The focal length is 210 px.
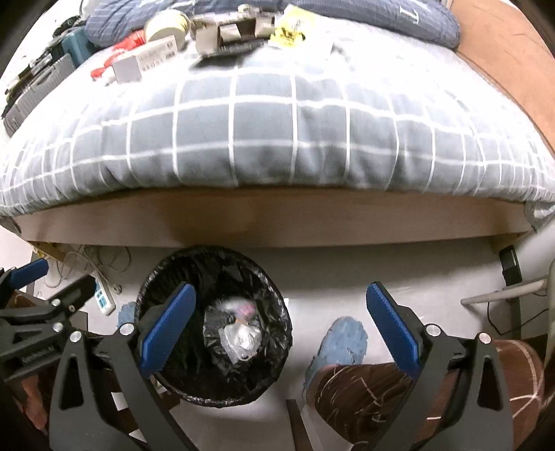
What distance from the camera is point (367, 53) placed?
229mm

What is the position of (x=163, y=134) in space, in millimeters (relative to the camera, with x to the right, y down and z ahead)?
(-98, -75, 145)

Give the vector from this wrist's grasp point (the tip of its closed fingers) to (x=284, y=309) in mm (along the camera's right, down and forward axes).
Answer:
(2, 94, 188)

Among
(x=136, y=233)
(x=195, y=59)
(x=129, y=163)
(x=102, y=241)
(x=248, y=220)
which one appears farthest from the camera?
(x=102, y=241)

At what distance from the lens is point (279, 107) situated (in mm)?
148

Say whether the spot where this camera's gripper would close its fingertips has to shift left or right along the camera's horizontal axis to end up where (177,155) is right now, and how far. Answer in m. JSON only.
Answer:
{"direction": "left", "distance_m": 0.087}

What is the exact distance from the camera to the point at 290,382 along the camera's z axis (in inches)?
18.40

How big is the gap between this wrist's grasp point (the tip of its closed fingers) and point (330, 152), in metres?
0.108

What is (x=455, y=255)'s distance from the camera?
637 millimetres

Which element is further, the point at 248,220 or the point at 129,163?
the point at 248,220

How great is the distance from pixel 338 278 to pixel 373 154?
0.494 m

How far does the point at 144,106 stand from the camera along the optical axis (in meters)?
0.141

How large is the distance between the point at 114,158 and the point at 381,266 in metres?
0.689

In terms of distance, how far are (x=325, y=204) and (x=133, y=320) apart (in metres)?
0.608

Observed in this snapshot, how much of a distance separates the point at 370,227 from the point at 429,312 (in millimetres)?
520

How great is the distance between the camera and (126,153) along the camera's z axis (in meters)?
0.146

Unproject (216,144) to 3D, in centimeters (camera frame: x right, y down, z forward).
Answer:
(-5.0, -6.2, 15.0)

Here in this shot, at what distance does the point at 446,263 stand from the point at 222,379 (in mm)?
805

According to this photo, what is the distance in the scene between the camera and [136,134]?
14.2cm

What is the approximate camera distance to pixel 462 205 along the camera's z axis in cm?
25.8

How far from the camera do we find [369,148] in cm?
16.0

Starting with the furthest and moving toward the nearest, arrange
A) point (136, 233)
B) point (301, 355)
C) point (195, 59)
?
point (301, 355) → point (136, 233) → point (195, 59)

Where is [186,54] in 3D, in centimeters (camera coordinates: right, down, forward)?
(-13.6, -24.3, 20.6)

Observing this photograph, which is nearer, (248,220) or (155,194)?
(155,194)

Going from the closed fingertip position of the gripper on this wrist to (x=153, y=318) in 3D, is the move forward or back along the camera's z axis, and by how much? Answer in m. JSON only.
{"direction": "back", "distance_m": 0.058}

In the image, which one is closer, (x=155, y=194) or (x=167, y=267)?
(x=155, y=194)

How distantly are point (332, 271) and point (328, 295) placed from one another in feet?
0.245
